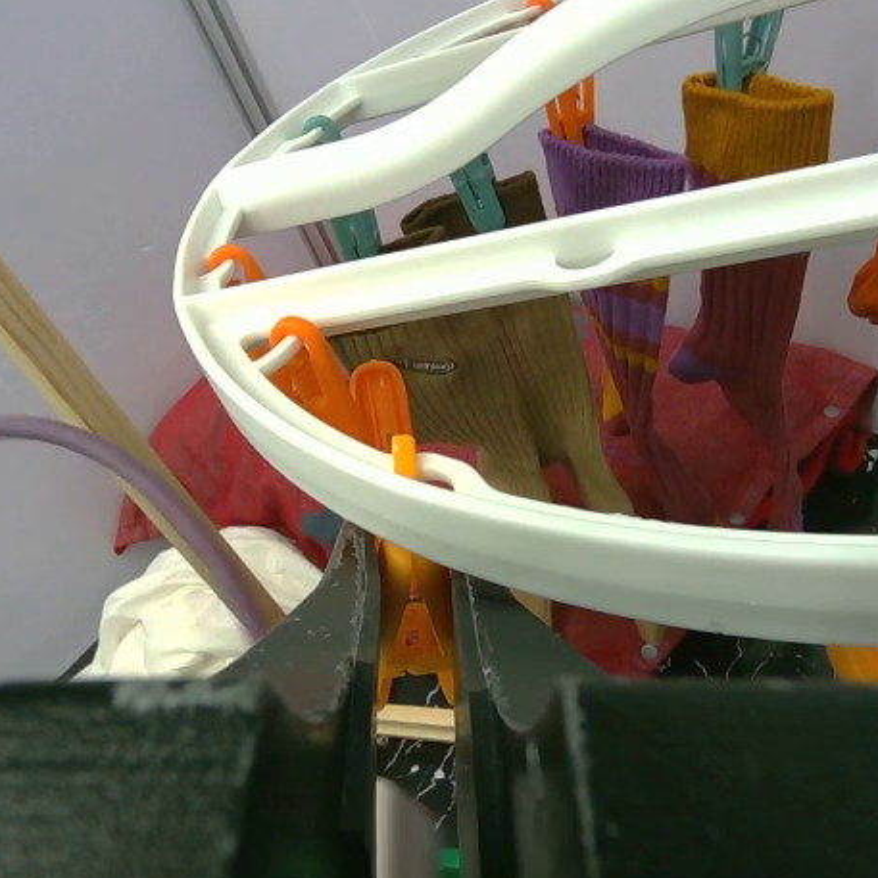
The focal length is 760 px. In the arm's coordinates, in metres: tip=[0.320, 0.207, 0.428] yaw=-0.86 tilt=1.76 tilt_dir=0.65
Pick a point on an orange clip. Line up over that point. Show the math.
Orange clip: at (406, 627)
Where the gripper would land: (423, 550)
Gap right in the picture ≈ -0.001 m
Gap up in the picture ≈ -0.021 m
Picture right, in the arm's axes = (cos(yaw), sin(yaw)) = (cos(-0.86), sin(-0.86)) = (0.652, -0.758)
Picture up, in the arm's axes = (-sin(yaw), cos(yaw)) = (0.758, 0.652)
Move = gap right × picture right + gap up × picture up = -0.001 × (0.652, -0.758) + (-0.021) × (0.758, 0.652) = (-0.017, -0.013) m
Goal = tip + move = (0.320, 0.207) + (-0.017, -0.013) = (0.303, 0.194) m
Distance to move = √((-0.017)² + (-0.013)²) = 0.021 m
Already lined up (within 0.02 m)? 0.021 ≥ 0.02, so no
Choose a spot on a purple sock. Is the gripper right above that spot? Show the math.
Purple sock: at (602, 171)
Where the gripper would land: (423, 550)
Gap right in the picture ≈ 0.071 m
Gap up in the picture ≈ 0.221 m
Picture right, in the arm's axes = (cos(yaw), sin(yaw)) = (cos(-0.86), sin(-0.86)) = (0.652, -0.758)
Picture up, in the arm's axes = (-sin(yaw), cos(yaw)) = (0.758, 0.652)
Move = gap right × picture right + gap up × picture up = 0.071 × (0.652, -0.758) + 0.221 × (0.758, 0.652) = (0.214, 0.090) m
Goal = tip + move = (0.320, 0.207) + (0.214, 0.090) = (0.534, 0.297) m
Distance to move = √(0.214² + 0.090²) = 0.232 m
Lined up (within 0.02 m)? 0.232 ≥ 0.02, so no
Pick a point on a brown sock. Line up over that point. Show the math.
Brown sock: at (512, 396)
Where the gripper would land: (423, 550)
Gap right in the picture ≈ 0.005 m
Gap up in the picture ≈ 0.203 m
Picture right, in the arm's axes = (cos(yaw), sin(yaw)) = (cos(-0.86), sin(-0.86)) = (0.652, -0.758)
Picture up, in the arm's axes = (-sin(yaw), cos(yaw)) = (0.758, 0.652)
Move = gap right × picture right + gap up × picture up = 0.005 × (0.652, -0.758) + 0.203 × (0.758, 0.652) = (0.157, 0.129) m
Goal = tip + move = (0.320, 0.207) + (0.157, 0.129) = (0.477, 0.336) m
Distance to move = √(0.157² + 0.129²) = 0.203 m
Already lined up (within 0.02 m)? 0.203 ≥ 0.02, so no
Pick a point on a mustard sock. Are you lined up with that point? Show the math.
Mustard sock: at (761, 127)
Where the gripper would land: (423, 550)
Gap right in the picture ≈ 0.140 m
Gap up in the picture ≈ 0.230 m
Picture right, in the arm's axes = (cos(yaw), sin(yaw)) = (cos(-0.86), sin(-0.86)) = (0.652, -0.758)
Picture up, in the arm's axes = (-sin(yaw), cos(yaw)) = (0.758, 0.652)
Move = gap right × picture right + gap up × picture up = 0.140 × (0.652, -0.758) + 0.230 × (0.758, 0.652) = (0.266, 0.044) m
Goal = tip + move = (0.320, 0.207) + (0.266, 0.044) = (0.586, 0.251) m
Distance to move = √(0.266² + 0.044²) = 0.270 m
Lined up (within 0.02 m)? 0.270 ≥ 0.02, so no
